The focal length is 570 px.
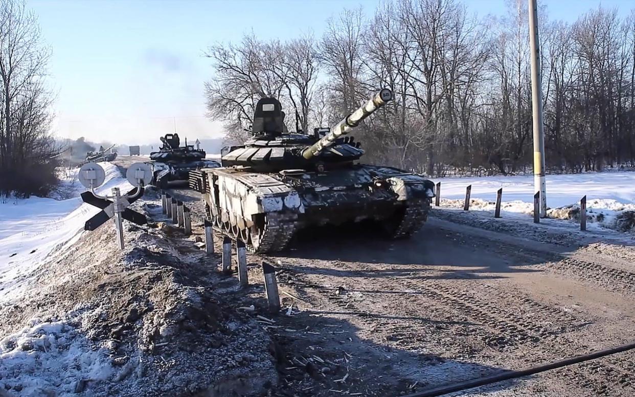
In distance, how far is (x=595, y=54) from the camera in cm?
3525

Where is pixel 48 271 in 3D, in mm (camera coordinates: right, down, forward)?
(-4902, 1327, 10391)

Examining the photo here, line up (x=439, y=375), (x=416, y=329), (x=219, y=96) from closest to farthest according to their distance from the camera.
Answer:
1. (x=439, y=375)
2. (x=416, y=329)
3. (x=219, y=96)

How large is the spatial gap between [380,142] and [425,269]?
73.8 feet

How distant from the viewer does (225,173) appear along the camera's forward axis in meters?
11.7

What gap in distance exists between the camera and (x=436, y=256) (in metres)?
8.91

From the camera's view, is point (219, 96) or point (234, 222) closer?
point (234, 222)

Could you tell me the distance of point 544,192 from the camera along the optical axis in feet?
40.8

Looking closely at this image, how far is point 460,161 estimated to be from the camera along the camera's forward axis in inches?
1289

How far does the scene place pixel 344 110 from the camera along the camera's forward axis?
3191 centimetres

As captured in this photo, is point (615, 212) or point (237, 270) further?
point (615, 212)

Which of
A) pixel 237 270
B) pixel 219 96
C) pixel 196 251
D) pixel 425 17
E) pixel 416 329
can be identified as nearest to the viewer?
pixel 416 329

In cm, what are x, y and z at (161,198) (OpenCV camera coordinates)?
(-569, -1, 2080)

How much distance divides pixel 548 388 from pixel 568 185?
61.1 ft

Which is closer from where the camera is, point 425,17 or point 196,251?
point 196,251

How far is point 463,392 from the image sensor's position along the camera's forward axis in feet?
13.6

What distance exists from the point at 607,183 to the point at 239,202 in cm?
1678

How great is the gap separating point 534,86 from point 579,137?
939 inches

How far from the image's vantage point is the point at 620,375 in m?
4.32

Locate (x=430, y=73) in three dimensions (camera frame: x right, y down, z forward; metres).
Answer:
(6.05, -6.67, 30.47)

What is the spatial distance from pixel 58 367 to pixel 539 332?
418 cm

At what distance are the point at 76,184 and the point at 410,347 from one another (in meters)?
34.3

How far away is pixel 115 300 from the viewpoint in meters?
5.75
